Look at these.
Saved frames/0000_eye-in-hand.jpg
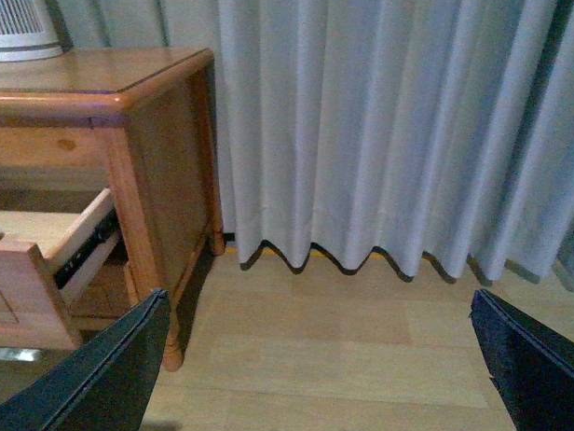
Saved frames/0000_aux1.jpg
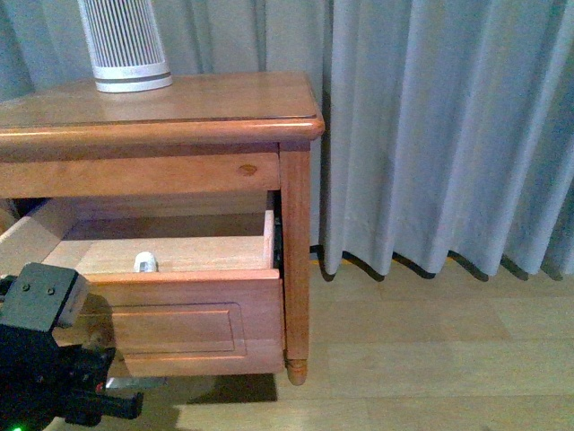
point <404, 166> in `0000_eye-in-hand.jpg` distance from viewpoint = 81.6 centimetres
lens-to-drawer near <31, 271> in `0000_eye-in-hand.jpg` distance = 33.9 centimetres
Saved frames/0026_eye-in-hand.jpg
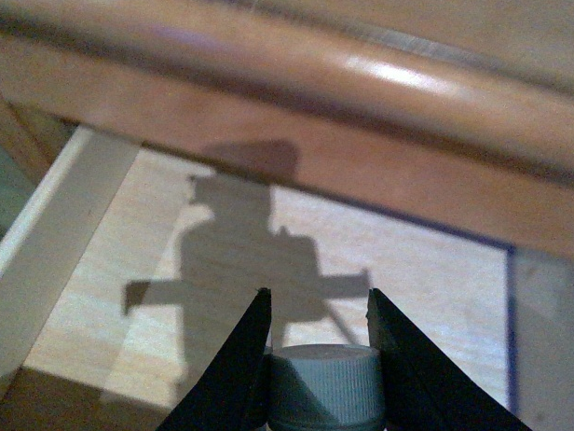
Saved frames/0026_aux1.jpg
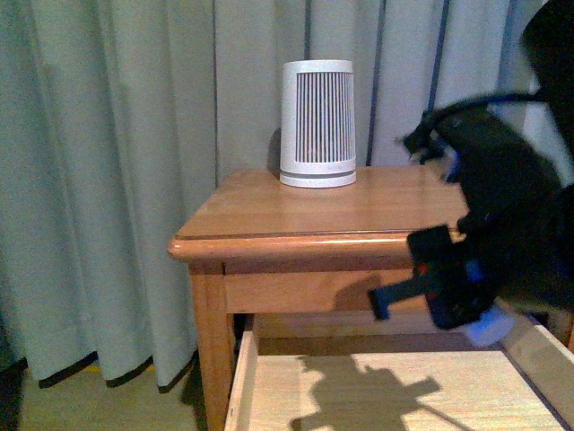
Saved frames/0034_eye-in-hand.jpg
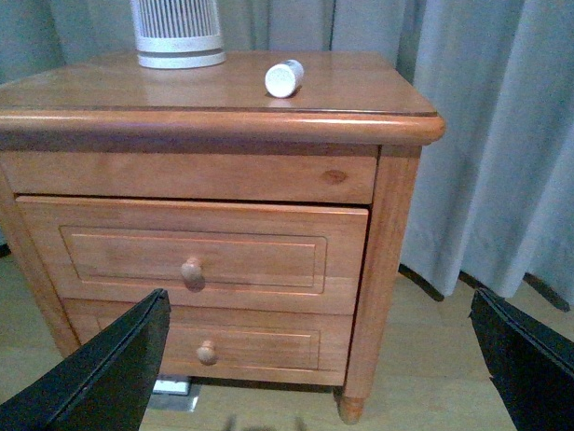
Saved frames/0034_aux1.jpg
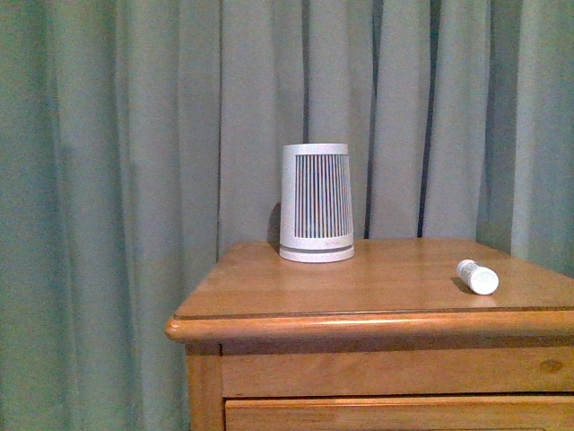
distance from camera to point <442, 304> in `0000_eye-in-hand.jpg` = 83.5 centimetres
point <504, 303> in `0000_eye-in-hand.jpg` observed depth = 8.9 centimetres
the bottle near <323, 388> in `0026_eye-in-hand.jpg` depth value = 7.3 centimetres
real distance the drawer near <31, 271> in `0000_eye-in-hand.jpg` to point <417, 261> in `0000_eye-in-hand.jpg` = 77.2 centimetres
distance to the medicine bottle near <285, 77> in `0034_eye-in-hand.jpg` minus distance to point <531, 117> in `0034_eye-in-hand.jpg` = -30.8 centimetres
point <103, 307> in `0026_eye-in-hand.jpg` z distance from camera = 27.0 centimetres
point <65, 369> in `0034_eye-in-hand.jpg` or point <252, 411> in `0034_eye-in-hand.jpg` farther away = Point <252, 411> in `0034_eye-in-hand.jpg`
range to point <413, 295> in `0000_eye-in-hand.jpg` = 86.3 centimetres
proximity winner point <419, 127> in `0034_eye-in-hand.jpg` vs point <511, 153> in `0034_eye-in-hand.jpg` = Point <419, 127> in `0034_eye-in-hand.jpg`
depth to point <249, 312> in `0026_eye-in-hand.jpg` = 8.8 centimetres
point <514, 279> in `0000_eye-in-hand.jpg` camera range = 92.4 centimetres
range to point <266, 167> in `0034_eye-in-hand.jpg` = 36.4 centimetres
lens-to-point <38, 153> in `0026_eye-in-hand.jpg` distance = 24.9 centimetres
